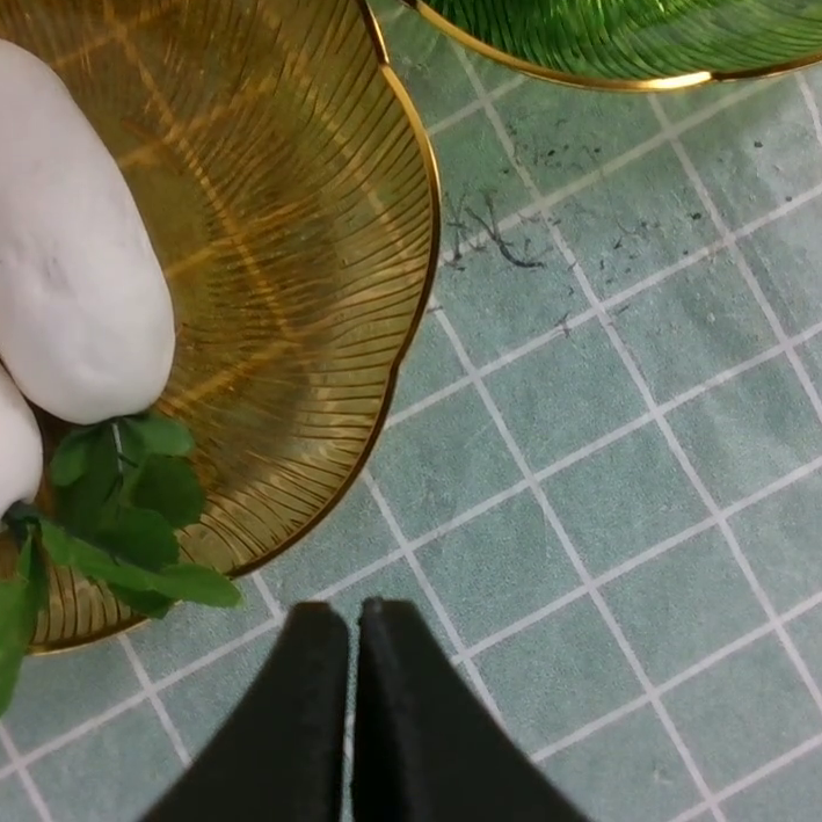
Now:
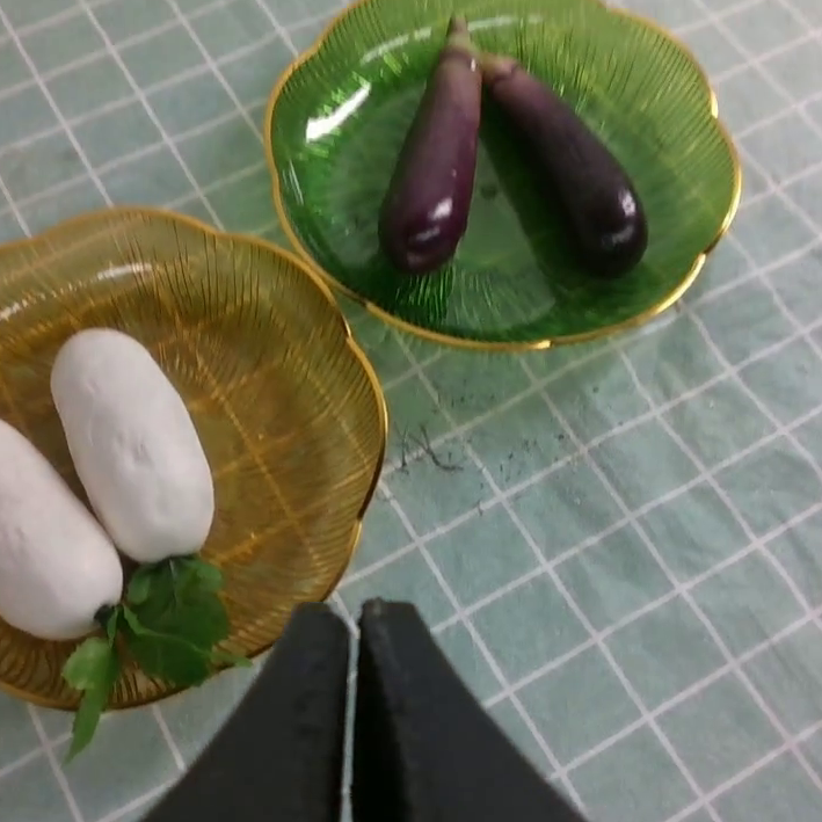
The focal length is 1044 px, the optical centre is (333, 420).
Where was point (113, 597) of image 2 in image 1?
[27, 488]
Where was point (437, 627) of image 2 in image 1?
[496, 500]
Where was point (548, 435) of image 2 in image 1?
[678, 213]
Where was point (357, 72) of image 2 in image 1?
out of view
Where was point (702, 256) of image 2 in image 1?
out of view
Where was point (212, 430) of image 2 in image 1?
[169, 197]
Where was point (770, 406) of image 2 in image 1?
out of view
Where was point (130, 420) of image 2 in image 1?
[34, 209]
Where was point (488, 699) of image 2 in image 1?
[558, 599]
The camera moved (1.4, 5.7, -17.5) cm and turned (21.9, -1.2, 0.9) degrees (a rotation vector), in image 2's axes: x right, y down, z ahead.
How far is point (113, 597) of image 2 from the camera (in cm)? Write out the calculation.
In image 1: (27, 488)
Lens distortion: small
Without the rotation = (27, 488) rotated by (-21.9, 1.2, -0.9) degrees = (24, 924)
Parallax in y = 924 − 597 = 327 px
Pixels from centre = 924 − 420 = 504 px
Depth = (focal length × move down − pixels from centre × move ahead) ÷ parallax = (1044 × 5.7 − 504 × (-17.5)) ÷ 327 = (5950.8 − (-8820)) ÷ 327 = 14770.8 ÷ 327 = 45.2 cm
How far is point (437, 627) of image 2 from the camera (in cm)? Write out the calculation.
In image 1: (496, 500)
Lens distortion: small
Without the rotation = (496, 500) rotated by (-21.9, 1.2, -0.9) degrees = (543, 934)
Parallax in y = 934 − 627 = 307 px
Pixels from centre = 934 − 420 = 514 px
Depth = (focal length × move down − pixels from centre × move ahead) ÷ parallax = (1044 × 5.7 − 514 × (-17.5)) ÷ 307 = (5950.8 − (-8995)) ÷ 307 = 14945.8 ÷ 307 = 48.7 cm
